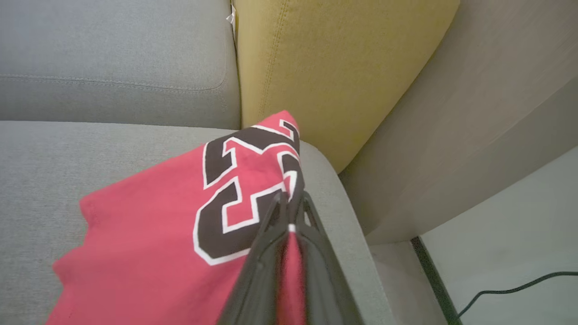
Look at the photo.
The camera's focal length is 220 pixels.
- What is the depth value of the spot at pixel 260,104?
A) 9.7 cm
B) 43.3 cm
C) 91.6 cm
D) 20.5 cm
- B
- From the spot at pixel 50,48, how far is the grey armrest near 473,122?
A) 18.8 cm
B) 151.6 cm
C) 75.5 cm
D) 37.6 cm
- C
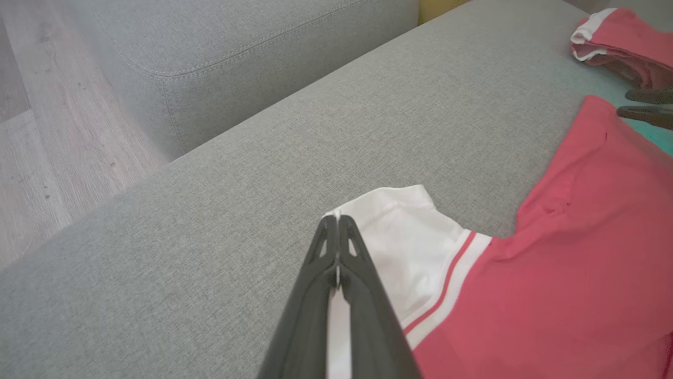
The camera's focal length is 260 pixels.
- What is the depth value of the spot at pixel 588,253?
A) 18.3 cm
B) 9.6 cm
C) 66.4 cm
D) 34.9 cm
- A
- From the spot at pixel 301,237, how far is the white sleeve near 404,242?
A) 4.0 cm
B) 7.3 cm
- B
